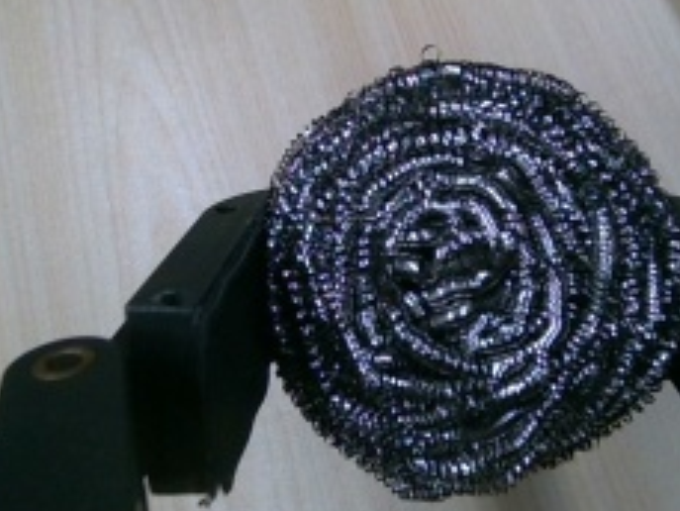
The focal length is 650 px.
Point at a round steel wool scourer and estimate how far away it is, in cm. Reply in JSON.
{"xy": [482, 301], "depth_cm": 7.0}
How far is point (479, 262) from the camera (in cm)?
7.0
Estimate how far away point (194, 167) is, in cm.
17.6
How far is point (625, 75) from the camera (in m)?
0.170
